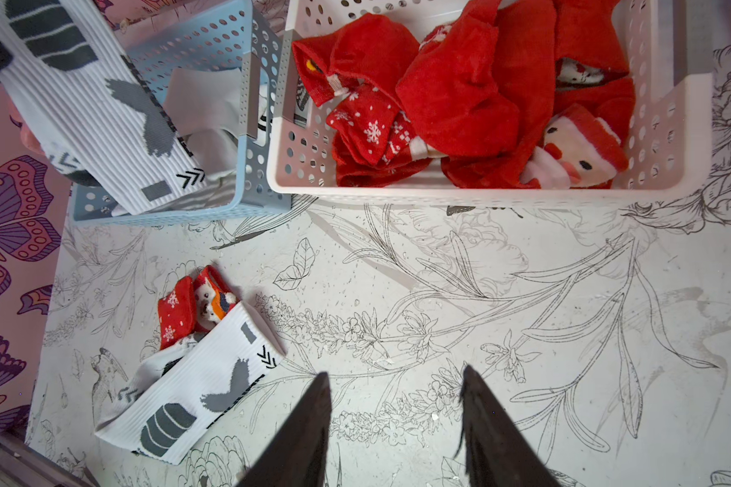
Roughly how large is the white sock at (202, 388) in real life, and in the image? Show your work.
True size ≈ 20.3 cm
Edge pixels: (133, 450), (269, 328)
Apparent size = √((269 - 133)² + (450 - 328)²) = 183 px
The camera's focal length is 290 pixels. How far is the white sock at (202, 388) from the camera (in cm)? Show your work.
Depth = focal length × true size / apparent size = 290 × 20.3 / 183 = 32.2 cm
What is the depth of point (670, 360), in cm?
20.7
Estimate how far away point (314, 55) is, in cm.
25.9
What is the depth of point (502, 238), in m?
0.257
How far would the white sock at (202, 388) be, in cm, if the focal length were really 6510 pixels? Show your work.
Depth = focal length × true size / apparent size = 6510 × 20.3 / 183 = 722.1 cm
